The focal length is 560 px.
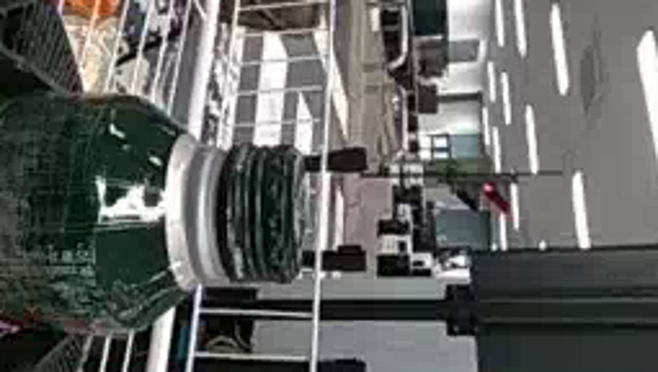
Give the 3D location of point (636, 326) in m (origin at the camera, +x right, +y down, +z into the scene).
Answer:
(0.665, 0.308, 1.247)

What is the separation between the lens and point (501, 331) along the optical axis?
49.04 inches

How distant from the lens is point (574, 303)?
3.998 ft

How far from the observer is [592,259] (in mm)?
1307

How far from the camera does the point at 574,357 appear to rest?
1.24 m

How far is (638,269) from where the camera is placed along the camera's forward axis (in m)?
1.28

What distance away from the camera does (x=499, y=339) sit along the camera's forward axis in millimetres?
1243

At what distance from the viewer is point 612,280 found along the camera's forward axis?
1275 millimetres

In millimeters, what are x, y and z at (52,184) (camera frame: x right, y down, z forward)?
(-63, 0, 122)

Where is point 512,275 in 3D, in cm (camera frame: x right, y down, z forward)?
(41.9, 20.7, 131.2)

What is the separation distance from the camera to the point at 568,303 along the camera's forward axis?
1219 millimetres

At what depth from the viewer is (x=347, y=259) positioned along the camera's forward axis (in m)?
1.57
